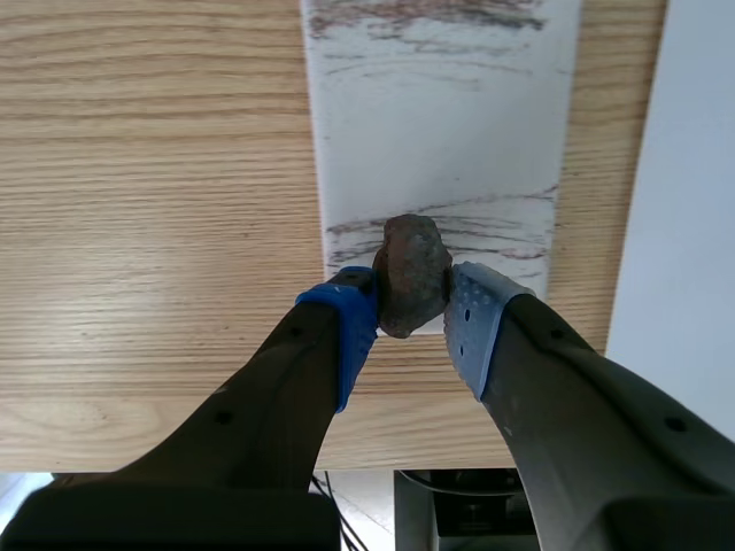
What's the z-distance of point 428,180 from the camera (mm)? No need to be exact. Say it as you would aloud. One hundred ten millimetres.
Point to a brownish mineral. 411,255
